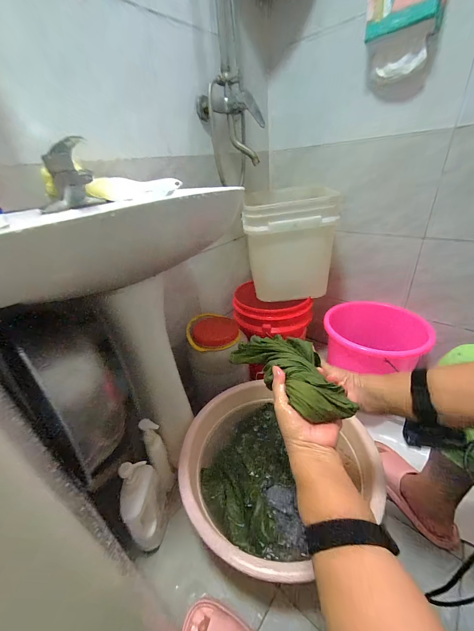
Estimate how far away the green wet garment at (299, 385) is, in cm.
41.1
